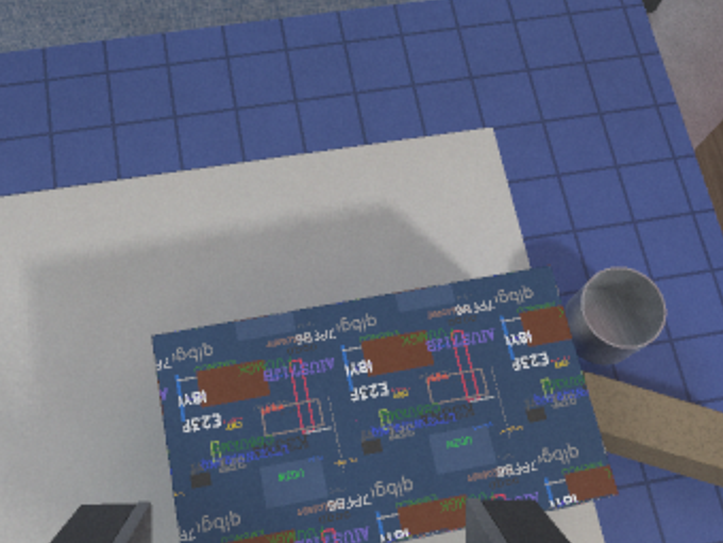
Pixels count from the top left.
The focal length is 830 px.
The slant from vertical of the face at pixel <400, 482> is 90 degrees.
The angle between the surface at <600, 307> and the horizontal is 0 degrees.
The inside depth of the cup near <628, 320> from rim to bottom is 4 centimeters.
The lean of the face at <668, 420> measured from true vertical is 90 degrees.
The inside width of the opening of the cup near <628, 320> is 5 centimeters.
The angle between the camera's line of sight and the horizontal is 69 degrees.
